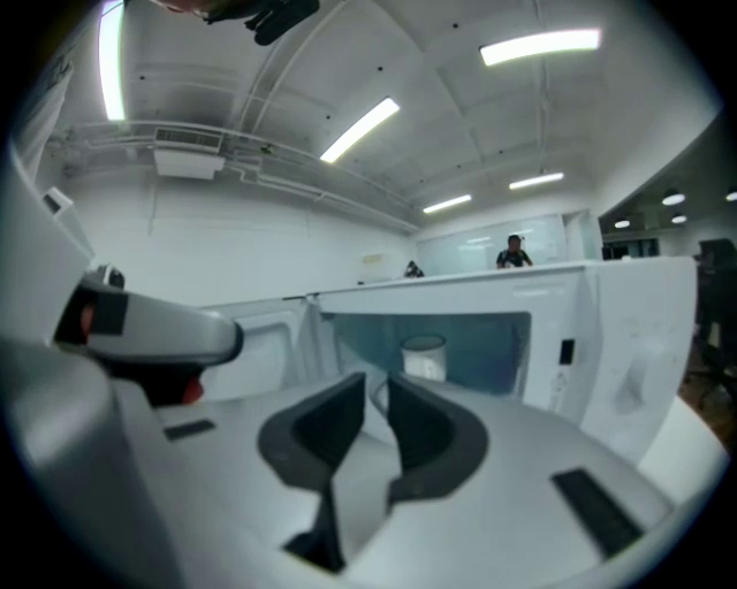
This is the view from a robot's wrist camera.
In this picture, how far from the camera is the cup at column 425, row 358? 0.21 m
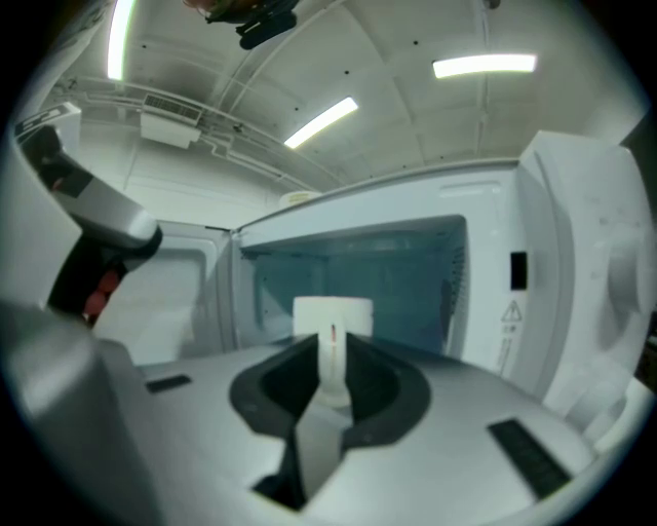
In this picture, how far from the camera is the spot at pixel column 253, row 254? 0.27 m
